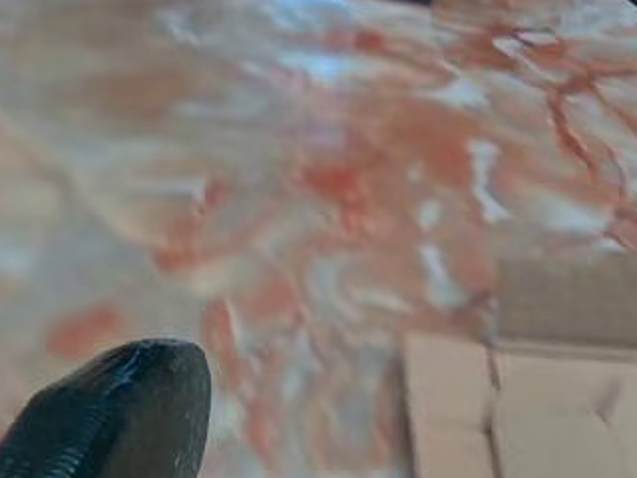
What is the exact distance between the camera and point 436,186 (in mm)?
343

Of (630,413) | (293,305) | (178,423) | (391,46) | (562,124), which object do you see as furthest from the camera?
(391,46)

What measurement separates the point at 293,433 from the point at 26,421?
14.7cm

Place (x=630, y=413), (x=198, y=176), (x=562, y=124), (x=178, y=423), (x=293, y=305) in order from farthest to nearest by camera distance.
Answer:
(x=562, y=124) → (x=198, y=176) → (x=293, y=305) → (x=630, y=413) → (x=178, y=423)

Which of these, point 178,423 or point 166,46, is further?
point 166,46

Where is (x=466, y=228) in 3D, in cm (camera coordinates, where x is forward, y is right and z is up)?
(31.4, 5.8, 0.4)

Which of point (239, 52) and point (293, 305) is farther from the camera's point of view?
point (239, 52)

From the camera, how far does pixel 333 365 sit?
239 millimetres

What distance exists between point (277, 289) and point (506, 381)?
82 mm

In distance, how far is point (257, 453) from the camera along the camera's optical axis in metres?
0.209

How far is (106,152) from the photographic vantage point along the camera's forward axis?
1.149 feet

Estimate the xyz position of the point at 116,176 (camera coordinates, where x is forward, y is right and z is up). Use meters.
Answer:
(0.333, -0.078, 0.024)

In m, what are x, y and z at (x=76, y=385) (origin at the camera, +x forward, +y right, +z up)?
(0.081, -0.023, -0.014)

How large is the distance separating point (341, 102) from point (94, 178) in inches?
5.43

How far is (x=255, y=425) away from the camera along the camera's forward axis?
0.217 m

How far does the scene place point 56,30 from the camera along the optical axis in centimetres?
47.8

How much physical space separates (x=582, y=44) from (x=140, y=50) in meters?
0.283

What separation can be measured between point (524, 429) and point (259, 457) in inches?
2.85

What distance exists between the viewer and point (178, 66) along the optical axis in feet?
1.453

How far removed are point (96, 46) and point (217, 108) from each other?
10.3 centimetres

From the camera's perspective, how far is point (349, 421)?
0.219 m

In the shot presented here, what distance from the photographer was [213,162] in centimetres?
34.9

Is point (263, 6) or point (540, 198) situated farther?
point (263, 6)
